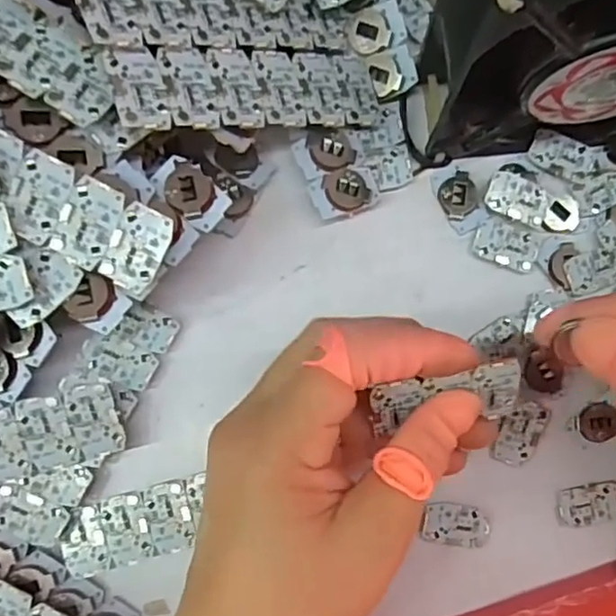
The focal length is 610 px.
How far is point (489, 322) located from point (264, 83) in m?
0.136

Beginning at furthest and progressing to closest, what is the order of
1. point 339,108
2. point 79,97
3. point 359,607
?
point 339,108 → point 79,97 → point 359,607

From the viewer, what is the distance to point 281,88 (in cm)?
26.5

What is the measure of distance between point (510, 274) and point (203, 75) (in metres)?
0.149

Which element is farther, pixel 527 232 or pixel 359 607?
pixel 527 232

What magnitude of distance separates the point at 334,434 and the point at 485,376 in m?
0.061

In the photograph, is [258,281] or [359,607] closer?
[359,607]

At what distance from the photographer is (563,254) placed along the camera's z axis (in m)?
0.277

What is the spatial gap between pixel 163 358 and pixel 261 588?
0.125m

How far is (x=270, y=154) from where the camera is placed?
0.291m

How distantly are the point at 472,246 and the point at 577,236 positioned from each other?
0.050 m

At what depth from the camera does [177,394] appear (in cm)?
27.6

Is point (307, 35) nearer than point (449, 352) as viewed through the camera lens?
No

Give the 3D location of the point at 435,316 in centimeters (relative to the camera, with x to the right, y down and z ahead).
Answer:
(5.9, 0.5, 27.9)

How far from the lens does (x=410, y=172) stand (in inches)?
11.26

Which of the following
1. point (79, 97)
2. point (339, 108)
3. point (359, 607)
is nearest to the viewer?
point (359, 607)

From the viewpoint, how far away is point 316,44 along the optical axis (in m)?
0.281

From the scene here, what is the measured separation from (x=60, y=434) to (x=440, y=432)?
154 mm

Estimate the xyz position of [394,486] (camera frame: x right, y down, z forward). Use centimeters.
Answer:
(2.8, 5.8, 18.9)

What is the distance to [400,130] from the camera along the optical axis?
288 millimetres

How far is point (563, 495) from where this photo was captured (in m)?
0.259

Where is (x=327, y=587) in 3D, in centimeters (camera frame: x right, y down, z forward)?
(0.6, 8.6, 17.7)

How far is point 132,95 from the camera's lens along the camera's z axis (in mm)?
240
